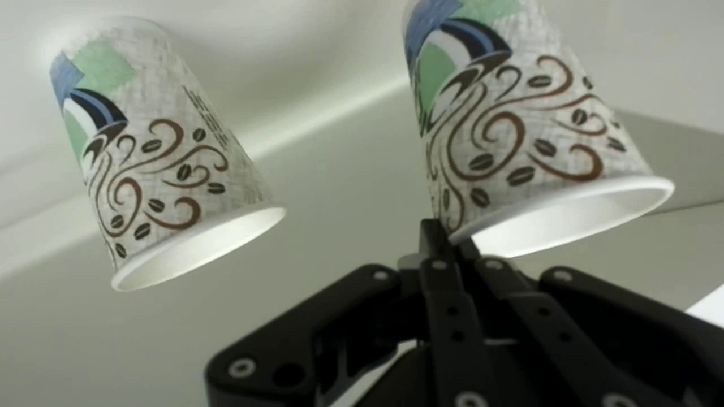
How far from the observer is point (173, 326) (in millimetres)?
413

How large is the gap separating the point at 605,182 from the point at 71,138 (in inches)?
8.56

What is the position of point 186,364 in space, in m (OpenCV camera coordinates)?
(-0.175, 0.156, 0.407)

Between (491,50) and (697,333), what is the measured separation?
0.110 m

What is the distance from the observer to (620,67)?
0.270 m

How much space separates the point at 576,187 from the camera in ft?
0.410

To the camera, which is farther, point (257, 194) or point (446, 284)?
point (257, 194)

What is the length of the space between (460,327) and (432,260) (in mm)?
38

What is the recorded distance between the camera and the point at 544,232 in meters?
0.191

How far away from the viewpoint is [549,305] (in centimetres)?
9.9

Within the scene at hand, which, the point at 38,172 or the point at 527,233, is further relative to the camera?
the point at 38,172

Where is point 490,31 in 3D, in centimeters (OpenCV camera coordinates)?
(4.8, -6.7, 15.9)

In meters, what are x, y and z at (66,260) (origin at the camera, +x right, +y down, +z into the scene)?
(-0.301, 0.056, 0.419)

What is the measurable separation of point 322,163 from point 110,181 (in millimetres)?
298

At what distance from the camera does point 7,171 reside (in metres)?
0.263

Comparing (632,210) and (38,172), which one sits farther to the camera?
(38,172)

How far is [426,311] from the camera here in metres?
0.098

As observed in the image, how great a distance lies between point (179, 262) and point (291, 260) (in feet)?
0.751

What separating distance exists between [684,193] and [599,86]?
0.089m

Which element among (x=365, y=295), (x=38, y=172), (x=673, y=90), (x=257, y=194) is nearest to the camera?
(x=365, y=295)

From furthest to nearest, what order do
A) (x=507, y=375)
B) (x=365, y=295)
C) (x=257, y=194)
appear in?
(x=257, y=194)
(x=365, y=295)
(x=507, y=375)

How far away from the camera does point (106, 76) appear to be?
183mm

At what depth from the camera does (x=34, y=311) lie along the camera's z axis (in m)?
0.406
